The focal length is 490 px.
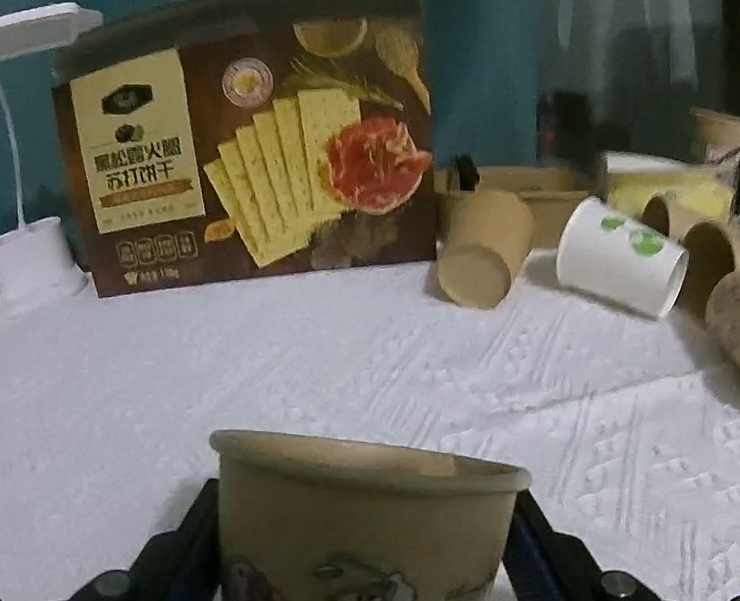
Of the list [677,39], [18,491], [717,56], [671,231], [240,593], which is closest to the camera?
[240,593]

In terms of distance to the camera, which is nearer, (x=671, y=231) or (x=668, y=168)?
(x=671, y=231)

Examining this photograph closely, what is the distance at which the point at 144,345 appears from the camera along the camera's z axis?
33.6 centimetres

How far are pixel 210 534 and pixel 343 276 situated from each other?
33.5 centimetres

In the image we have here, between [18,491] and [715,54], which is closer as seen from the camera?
[18,491]

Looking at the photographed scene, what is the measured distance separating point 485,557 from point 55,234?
1.791ft

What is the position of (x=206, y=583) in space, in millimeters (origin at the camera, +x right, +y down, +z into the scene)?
(-34, 58, 84)

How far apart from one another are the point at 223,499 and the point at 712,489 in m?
0.208

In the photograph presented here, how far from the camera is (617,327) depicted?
0.302m

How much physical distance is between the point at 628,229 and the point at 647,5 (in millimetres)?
1086

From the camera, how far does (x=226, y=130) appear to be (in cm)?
37.6

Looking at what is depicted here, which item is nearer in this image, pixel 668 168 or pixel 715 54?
pixel 668 168

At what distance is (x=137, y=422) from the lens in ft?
0.823

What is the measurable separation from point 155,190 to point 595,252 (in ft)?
1.179

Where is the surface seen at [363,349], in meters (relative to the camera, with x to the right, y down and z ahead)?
(-0.004, 0.031, 0.306)

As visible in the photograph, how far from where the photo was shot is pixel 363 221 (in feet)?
1.367

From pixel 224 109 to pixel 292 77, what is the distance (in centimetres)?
6.1

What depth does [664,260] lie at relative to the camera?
28.3 cm

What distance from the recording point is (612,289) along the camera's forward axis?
31.6 cm

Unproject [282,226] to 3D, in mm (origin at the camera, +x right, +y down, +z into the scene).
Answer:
(-75, -65, 415)

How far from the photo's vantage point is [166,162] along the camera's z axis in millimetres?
383

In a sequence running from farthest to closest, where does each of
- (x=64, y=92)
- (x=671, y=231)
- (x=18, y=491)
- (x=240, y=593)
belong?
(x=64, y=92) → (x=671, y=231) → (x=18, y=491) → (x=240, y=593)

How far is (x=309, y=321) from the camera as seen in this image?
0.348 m
